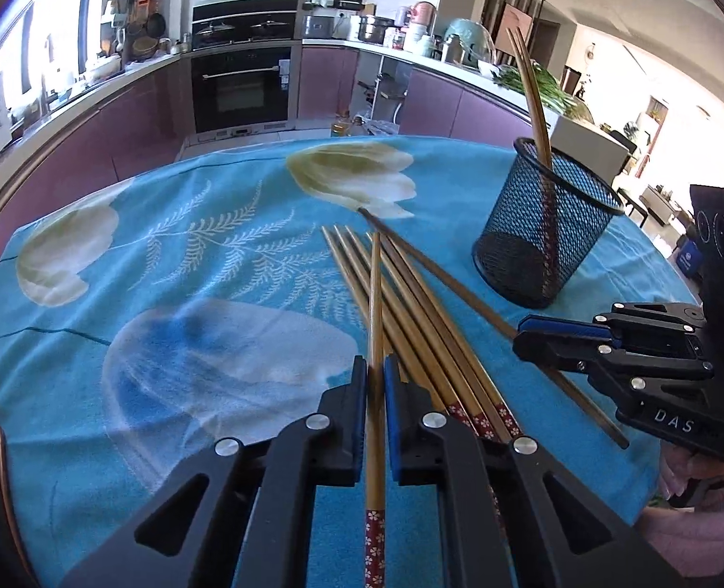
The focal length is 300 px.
Of the two, point (174,102) and the blue flowered cloth at (179,266), the one nearest the camera is the blue flowered cloth at (179,266).
From the blue flowered cloth at (179,266) to the chopstick at (376,314) it is 13.4cm.
Comparing point (591,479) and point (356,106), the more distant object is point (356,106).
Behind the chopstick at (376,314), at a greater camera distance, sits point (271,85), by 158.5cm.
Measured from the camera, the closer of point (515,233) and point (411,200) is point (515,233).
The picture puts point (300,310) at a depth of 16.6cm.
